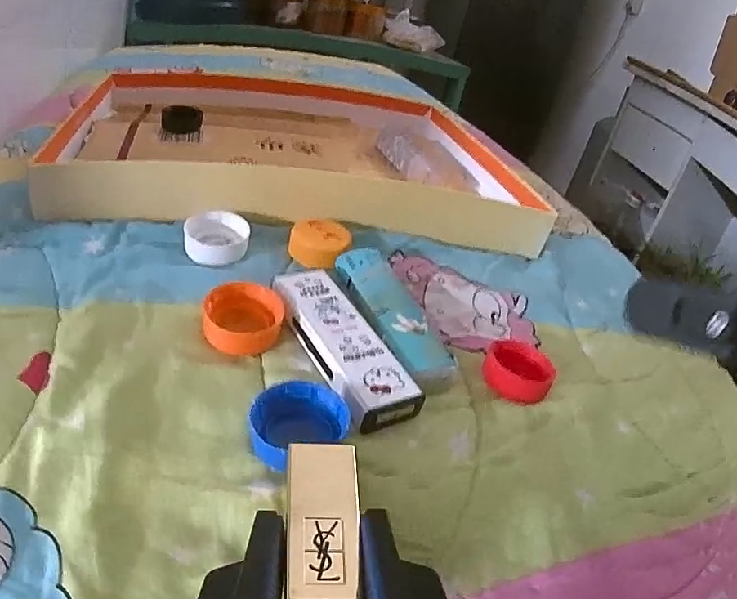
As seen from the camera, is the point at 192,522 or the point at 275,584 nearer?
the point at 275,584

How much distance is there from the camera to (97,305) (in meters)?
0.176

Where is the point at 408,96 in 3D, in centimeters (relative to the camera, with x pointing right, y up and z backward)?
(6.0, 28.5, -66.0)

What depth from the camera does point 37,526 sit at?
10.1 cm

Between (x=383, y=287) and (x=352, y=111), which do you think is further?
(x=352, y=111)

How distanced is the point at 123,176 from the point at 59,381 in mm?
113

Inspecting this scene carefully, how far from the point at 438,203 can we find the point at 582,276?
118mm

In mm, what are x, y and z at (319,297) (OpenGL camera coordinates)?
(-19, 1, -198)

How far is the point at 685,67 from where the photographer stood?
1.634 meters

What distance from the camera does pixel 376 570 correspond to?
0.082m

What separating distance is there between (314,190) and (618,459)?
0.188 metres

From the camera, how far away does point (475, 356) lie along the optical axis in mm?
211

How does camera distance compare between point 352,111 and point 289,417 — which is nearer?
point 289,417

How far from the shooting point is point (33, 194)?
20.2 centimetres

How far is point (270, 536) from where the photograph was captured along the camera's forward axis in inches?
3.60

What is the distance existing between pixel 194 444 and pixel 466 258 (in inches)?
7.41

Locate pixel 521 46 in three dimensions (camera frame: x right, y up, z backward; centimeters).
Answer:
(70.8, 118.5, -202.3)

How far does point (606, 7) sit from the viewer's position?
6.351 feet

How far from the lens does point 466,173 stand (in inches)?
15.55

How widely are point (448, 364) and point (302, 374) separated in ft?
0.179

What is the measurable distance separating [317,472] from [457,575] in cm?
5.4

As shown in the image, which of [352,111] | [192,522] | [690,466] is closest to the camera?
[192,522]

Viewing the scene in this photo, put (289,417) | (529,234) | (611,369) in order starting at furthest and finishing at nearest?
(529,234) > (611,369) > (289,417)
